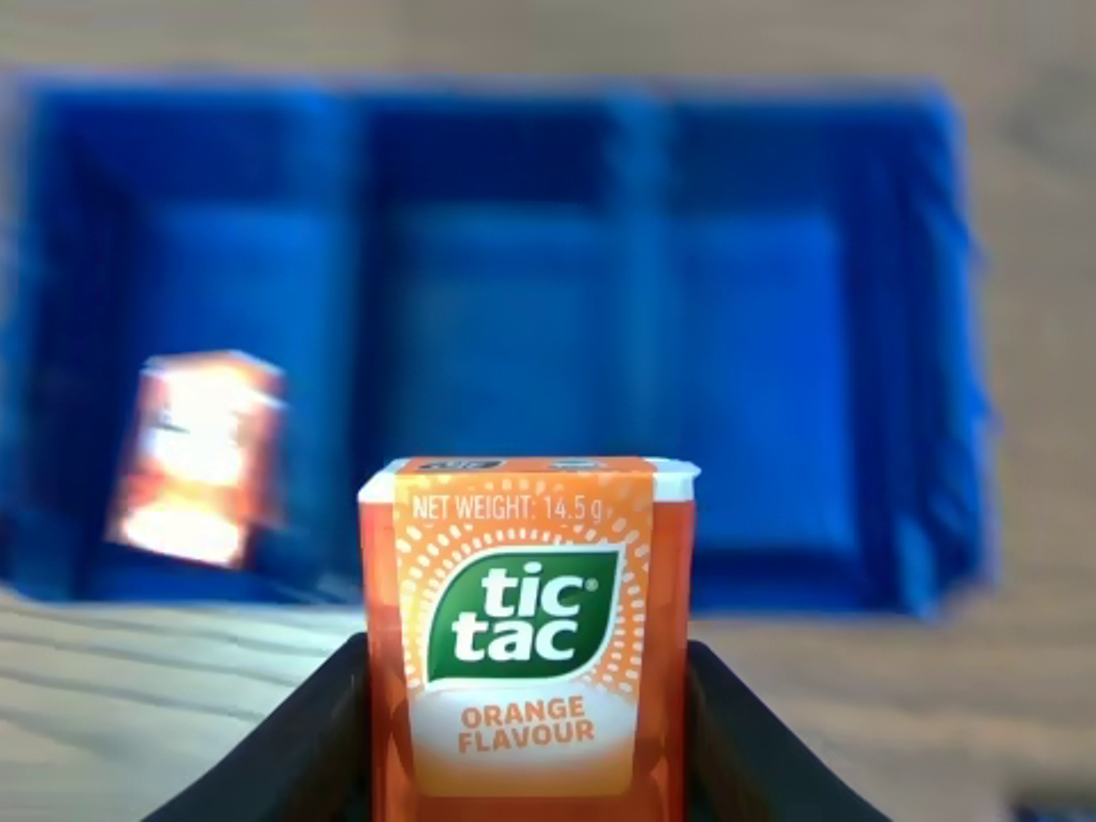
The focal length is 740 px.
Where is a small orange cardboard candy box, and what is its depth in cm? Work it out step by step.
Location: (197, 489)
Edge pixels: (188, 558), (233, 353)
Apparent size = √((233 - 188)² + (558 - 353)²) = 210 px
Physical size ≈ 7.1 cm
Depth = focal length × physical size / apparent size = 740 × 7.1 / 210 = 25.0 cm
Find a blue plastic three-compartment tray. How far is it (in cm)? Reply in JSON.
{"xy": [578, 323], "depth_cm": 30.1}
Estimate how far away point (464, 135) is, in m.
0.25
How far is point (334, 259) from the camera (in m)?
0.23
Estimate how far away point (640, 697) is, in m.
0.08
